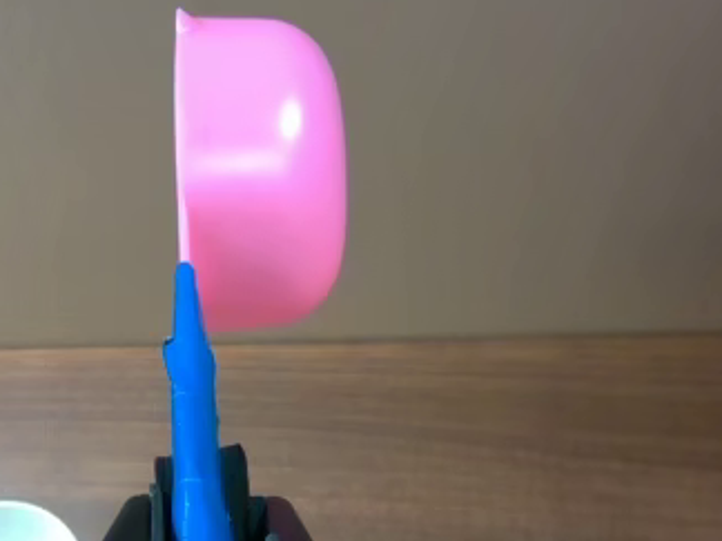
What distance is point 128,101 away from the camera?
1.743ft

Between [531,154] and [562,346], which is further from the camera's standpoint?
[562,346]

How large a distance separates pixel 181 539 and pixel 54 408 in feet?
2.159

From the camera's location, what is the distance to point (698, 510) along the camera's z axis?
54.8 cm

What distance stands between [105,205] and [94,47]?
0.486 feet

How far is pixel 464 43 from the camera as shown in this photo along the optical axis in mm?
498

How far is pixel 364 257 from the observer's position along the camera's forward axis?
0.627m

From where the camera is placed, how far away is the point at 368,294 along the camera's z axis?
2.155ft

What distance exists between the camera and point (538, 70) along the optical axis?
510 millimetres

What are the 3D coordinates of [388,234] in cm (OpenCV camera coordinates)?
(2.0, -2.9, 61.1)

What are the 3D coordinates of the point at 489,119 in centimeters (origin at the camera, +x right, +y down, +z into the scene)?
(8.7, -10.7, 53.6)

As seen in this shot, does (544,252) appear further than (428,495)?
Yes

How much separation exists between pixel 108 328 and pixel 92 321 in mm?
17

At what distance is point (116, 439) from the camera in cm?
63.1

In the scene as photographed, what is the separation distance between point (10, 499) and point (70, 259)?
22.4 centimetres

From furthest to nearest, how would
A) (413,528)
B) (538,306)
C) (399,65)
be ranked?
(538,306) → (413,528) → (399,65)

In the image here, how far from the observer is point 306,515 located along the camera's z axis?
1.849 ft
